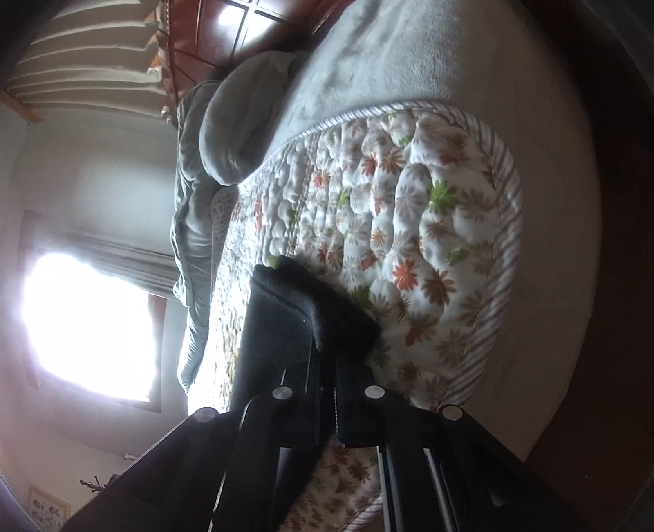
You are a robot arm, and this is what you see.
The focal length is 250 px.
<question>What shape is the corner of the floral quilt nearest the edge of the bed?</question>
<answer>Rounded</answer>
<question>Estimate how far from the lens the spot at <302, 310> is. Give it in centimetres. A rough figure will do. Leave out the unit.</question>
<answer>14</answer>
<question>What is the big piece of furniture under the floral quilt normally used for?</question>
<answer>It is a bed, normally used for sleeping or resting.</answer>
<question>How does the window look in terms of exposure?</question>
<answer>The window is overexposed and appears as a glaring white area.</answer>
